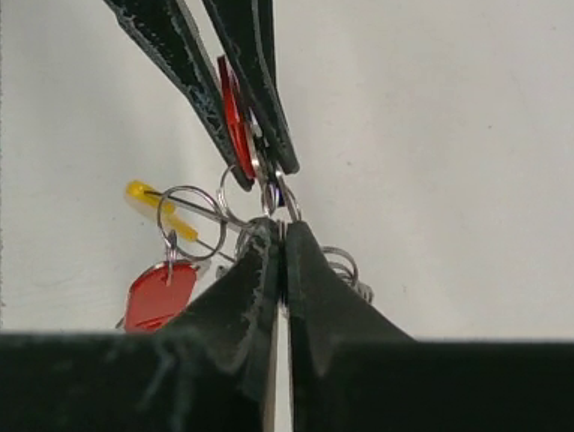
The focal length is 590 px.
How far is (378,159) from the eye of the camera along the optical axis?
46.8cm

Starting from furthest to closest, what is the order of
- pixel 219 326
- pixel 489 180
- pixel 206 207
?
pixel 489 180 > pixel 206 207 > pixel 219 326

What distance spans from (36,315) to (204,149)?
160 mm

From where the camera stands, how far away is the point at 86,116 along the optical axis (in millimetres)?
420

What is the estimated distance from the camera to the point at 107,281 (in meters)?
0.381

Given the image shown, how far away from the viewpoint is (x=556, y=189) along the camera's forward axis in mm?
503

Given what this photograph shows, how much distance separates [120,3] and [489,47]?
0.487 meters

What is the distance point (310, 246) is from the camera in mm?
123

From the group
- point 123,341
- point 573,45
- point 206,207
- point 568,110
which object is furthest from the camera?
point 573,45

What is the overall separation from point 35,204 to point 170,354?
389 millimetres

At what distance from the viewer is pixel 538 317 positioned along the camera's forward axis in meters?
0.451

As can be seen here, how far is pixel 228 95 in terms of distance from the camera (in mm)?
159

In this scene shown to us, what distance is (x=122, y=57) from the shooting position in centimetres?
44.5

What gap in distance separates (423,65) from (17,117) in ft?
1.119

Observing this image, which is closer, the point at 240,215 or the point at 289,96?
the point at 240,215

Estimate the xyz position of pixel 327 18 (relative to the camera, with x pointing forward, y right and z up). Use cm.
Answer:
(51.2, 3.6, 17.7)

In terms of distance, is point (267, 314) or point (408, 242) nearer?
point (267, 314)

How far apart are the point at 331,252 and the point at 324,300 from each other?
1.094 ft

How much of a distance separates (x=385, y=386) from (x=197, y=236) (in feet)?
1.231

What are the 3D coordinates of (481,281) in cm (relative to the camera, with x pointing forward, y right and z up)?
(45.0, 14.9, -4.9)

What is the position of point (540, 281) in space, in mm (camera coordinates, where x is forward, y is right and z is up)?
(463, 200, -51)

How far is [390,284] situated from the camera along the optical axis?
0.430 meters

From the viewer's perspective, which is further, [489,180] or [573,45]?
[573,45]
